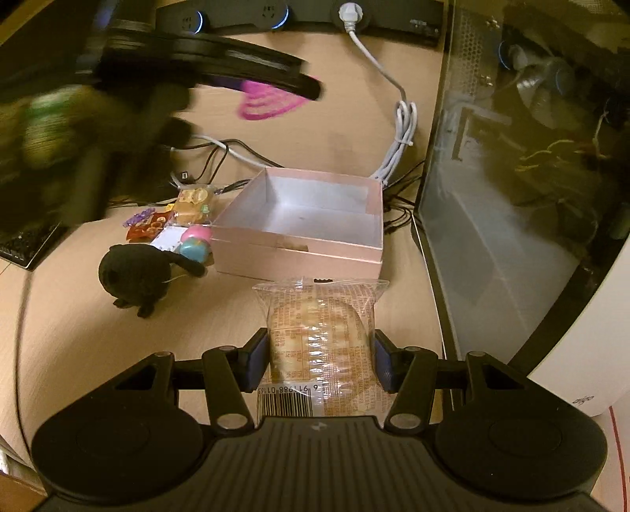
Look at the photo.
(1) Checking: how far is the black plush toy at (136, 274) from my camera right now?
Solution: Around 27.5cm.
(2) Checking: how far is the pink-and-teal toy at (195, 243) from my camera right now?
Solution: Around 34.5cm.
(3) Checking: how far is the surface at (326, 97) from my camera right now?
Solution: Around 40.8cm.
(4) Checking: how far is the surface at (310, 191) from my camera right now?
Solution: Around 44.9cm.
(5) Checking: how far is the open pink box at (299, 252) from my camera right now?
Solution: Around 30.6cm.
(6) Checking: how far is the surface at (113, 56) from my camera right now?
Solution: Around 9.5cm.
